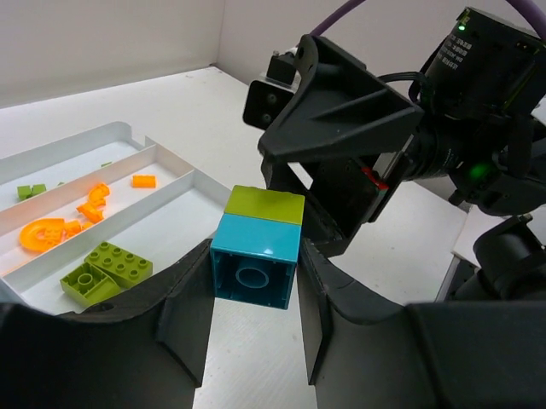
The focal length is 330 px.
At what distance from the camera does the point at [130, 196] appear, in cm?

45.5 centimeters

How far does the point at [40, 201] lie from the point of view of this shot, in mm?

387 millimeters

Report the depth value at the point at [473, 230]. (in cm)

59.5 centimeters

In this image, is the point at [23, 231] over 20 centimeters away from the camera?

Yes

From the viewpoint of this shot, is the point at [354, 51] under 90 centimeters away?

Yes

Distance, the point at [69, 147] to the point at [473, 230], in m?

0.674 meters

